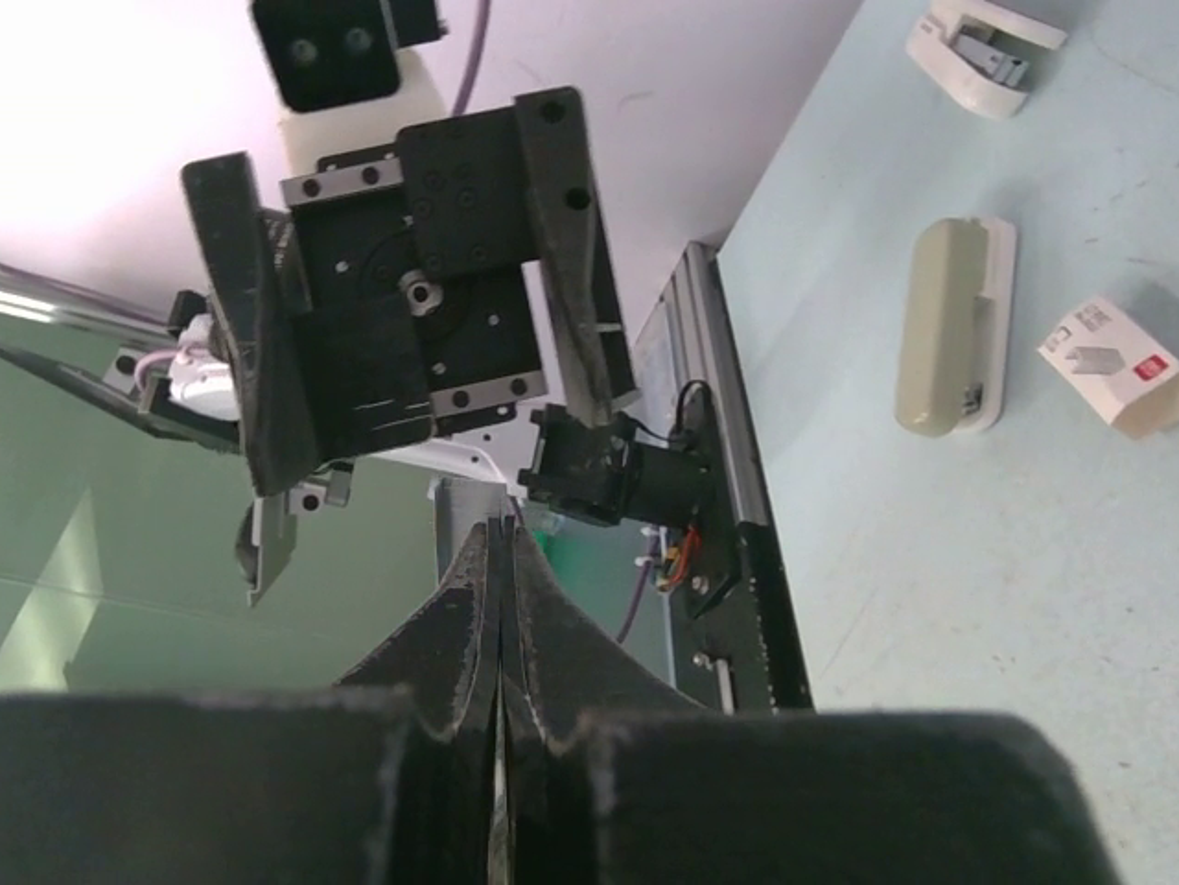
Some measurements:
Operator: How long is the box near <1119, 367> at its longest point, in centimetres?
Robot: 5.4
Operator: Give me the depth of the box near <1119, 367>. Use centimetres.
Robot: 28.5
